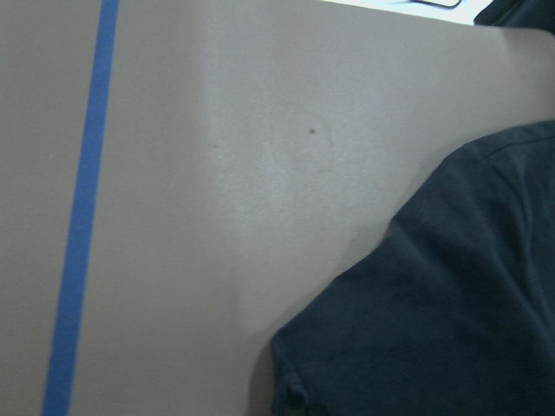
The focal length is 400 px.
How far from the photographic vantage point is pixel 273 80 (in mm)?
252

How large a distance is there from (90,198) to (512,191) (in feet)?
0.79

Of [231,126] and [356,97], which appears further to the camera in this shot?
[356,97]

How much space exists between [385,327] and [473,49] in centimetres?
23.6

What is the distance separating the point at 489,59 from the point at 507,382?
23.9cm

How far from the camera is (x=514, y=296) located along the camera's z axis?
0.22m

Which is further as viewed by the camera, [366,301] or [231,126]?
[231,126]

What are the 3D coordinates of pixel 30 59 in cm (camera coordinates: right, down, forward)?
(-13.4, -8.2, 21.7)

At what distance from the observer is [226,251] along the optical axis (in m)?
0.20

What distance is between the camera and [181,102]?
229 mm

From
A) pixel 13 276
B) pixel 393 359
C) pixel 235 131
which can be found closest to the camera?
pixel 13 276

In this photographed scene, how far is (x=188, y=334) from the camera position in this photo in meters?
0.18

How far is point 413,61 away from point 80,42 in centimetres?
22.0

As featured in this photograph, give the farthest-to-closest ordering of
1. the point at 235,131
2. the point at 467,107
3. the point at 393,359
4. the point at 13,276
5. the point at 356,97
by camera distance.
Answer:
1. the point at 467,107
2. the point at 356,97
3. the point at 235,131
4. the point at 393,359
5. the point at 13,276

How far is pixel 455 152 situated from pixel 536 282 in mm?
89

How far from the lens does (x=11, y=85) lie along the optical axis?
20.8 cm

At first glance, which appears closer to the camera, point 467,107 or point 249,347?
point 249,347

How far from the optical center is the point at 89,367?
0.16 meters

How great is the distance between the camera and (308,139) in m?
0.24

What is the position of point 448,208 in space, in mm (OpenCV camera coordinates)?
(100, -1, 237)

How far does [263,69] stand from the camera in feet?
0.83

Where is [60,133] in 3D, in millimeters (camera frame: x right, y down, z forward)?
(-110, -39, 203)

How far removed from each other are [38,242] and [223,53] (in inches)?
5.97
